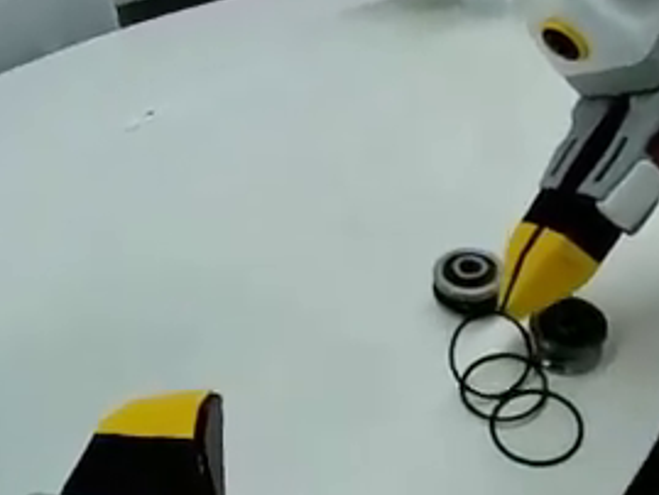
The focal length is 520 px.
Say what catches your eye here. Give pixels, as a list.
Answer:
- rings [525, 393]

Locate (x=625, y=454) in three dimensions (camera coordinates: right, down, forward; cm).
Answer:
(12.7, 10.3, 19.9)

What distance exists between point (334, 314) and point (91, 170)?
1.094 ft

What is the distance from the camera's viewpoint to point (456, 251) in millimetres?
303

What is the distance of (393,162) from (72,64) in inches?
28.98

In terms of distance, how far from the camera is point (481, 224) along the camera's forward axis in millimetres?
352

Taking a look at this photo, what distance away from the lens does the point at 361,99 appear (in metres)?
0.556

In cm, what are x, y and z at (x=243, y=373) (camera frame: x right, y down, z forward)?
(-5.0, 6.9, 27.9)

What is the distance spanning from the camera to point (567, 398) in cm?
23.2

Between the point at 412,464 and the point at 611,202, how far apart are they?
150 millimetres

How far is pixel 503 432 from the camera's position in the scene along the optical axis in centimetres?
22.6

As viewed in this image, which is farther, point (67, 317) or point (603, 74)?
point (67, 317)

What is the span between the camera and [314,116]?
53.0 cm

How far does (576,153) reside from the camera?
246 millimetres

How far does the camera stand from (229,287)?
33.5 centimetres

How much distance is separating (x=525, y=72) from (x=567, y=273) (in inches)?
17.35

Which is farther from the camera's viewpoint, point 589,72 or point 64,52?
point 64,52

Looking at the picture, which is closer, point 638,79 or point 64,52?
point 638,79
